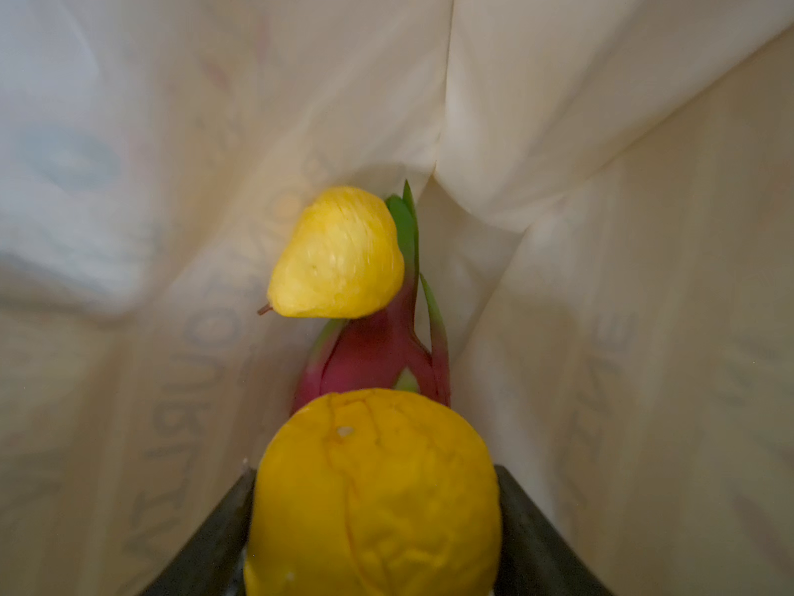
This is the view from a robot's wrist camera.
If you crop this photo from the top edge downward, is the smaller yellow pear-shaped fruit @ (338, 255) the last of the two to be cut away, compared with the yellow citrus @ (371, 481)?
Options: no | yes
no
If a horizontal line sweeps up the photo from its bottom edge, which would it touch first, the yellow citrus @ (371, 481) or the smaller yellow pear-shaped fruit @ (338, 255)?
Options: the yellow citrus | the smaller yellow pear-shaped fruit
the yellow citrus
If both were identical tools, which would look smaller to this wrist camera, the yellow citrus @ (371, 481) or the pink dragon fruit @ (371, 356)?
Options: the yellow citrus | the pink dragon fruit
the pink dragon fruit
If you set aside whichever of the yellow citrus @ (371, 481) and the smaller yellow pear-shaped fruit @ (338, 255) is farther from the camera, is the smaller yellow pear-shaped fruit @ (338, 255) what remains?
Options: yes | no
no
